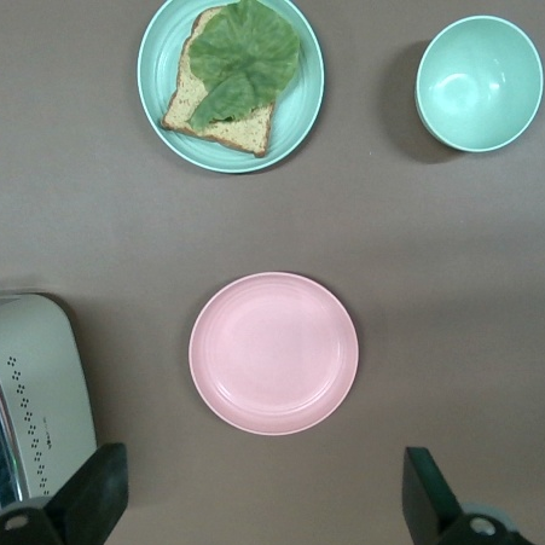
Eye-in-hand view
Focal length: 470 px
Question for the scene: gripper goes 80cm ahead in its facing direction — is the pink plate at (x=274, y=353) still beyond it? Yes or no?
No.
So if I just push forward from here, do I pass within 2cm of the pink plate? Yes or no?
No.
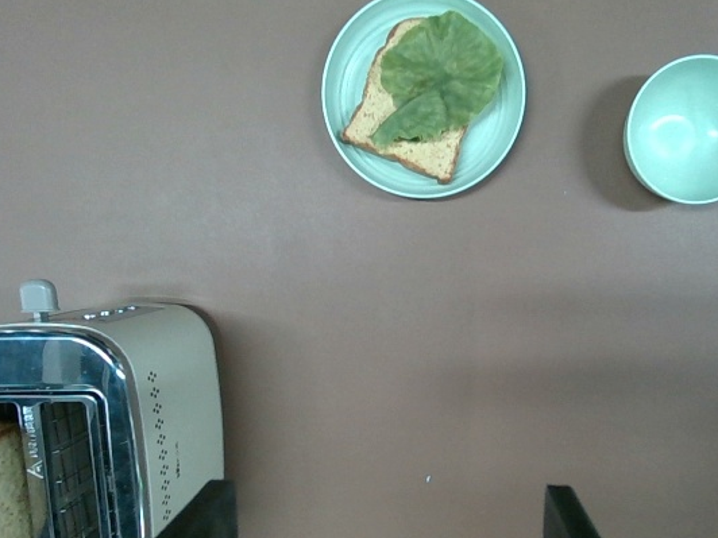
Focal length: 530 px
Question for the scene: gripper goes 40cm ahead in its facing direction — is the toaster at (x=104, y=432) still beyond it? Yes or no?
No.
